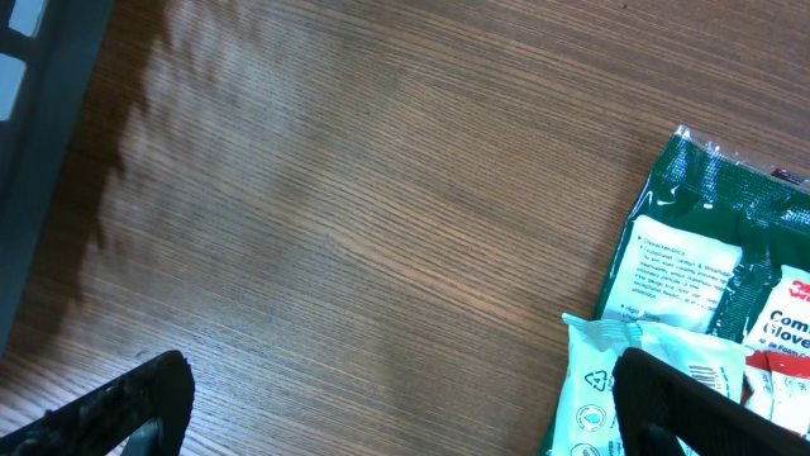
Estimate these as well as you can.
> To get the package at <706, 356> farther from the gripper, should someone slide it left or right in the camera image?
right
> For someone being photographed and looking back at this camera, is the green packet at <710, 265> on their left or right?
left
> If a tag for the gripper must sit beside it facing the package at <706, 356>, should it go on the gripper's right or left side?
right
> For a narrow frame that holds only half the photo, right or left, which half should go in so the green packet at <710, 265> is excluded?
left
